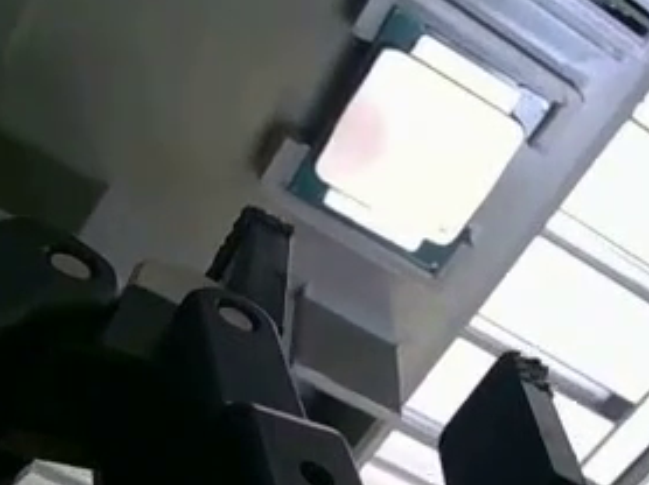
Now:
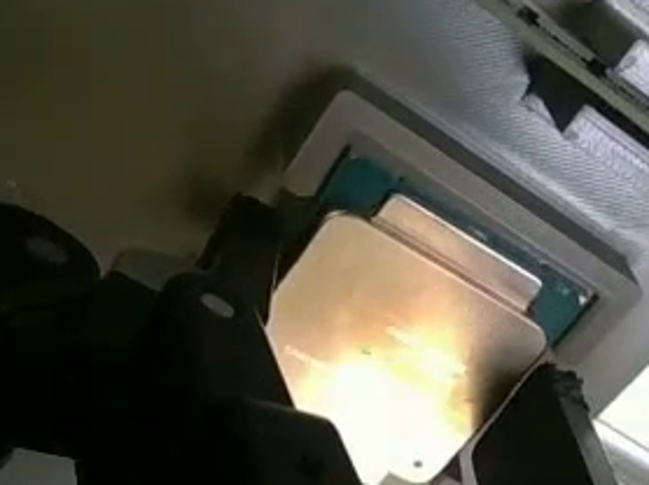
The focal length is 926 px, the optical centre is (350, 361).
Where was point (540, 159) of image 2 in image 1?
[515, 16]
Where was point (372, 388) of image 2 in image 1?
[410, 176]
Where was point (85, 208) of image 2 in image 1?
[218, 61]
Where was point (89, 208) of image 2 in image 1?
[221, 61]
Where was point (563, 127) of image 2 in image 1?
out of view
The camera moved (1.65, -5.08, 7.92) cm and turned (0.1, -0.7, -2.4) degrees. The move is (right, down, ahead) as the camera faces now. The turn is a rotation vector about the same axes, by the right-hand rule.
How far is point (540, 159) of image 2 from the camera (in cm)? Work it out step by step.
Same point in image 1: (515, 16)
Lens distortion: small
With the camera's turn undone = (515, 16) rotated by (-0.1, 0.7, 2.4) degrees = (541, 24)
Parallax in y = 24 - 159 = -135 px
Pixels from centre = 24 - 361 = -337 px
Depth = (focal length · move down - pixels from centre · move ahead) / parallax = (926 · (-5.08) - (-337) · 7.92) / (-135) = (-4704.08 - (-2669.04)) / (-135) = -2035.04 / (-135) = 15.1 cm
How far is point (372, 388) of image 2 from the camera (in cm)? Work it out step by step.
Same point in image 1: (410, 176)
Lens distortion: small
With the camera's turn undone = (410, 176) rotated by (-0.1, 0.7, 2.4) degrees = (429, 180)
Parallax in y = 180 - 388 = -208 px
Pixels from centre = 180 - 361 = -181 px
Depth = (focal length · move down - pixels from centre · move ahead) / parallax = (926 · (-5.08) - (-181) · 7.92) / (-208) = (-4704.08 - (-1433.52)) / (-208) = -3270.56 / (-208) = 15.7 cm
